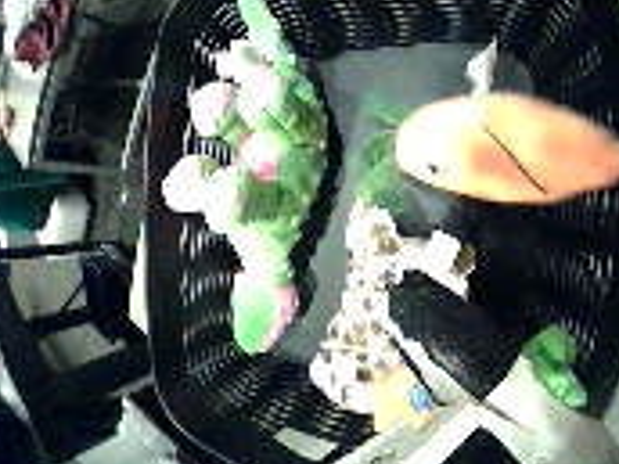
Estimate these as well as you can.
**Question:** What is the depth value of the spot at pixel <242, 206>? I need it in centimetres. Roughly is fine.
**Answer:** It's about 15cm away.

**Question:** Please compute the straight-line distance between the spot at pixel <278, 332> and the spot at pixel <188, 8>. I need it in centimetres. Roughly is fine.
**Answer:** Just about 28cm.

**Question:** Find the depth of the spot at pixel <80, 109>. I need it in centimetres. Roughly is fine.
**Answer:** About 162cm.

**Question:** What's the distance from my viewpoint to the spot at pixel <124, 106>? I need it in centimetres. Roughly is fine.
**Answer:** 136cm.

